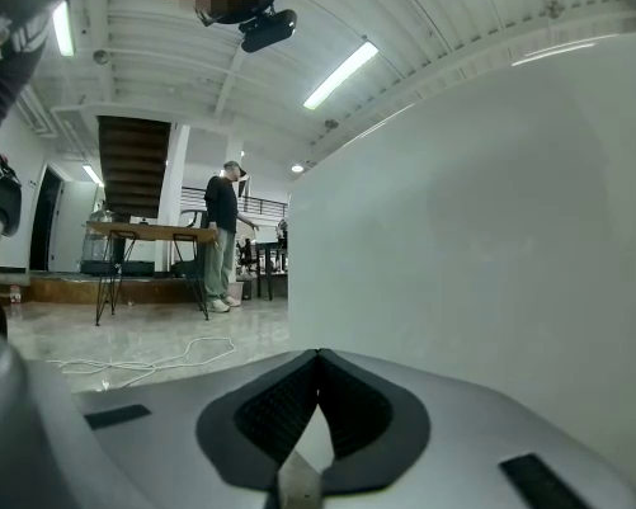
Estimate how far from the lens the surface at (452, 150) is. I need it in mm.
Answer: 137mm.
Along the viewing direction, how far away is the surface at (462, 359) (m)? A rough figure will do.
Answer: It's roughly 0.13m from the lens.
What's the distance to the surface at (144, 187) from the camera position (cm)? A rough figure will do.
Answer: Close to 294cm.
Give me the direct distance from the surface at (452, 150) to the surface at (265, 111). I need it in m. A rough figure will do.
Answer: 3.47m
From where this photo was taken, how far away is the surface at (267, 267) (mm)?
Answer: 2514mm, roughly.
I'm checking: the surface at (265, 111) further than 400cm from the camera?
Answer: No
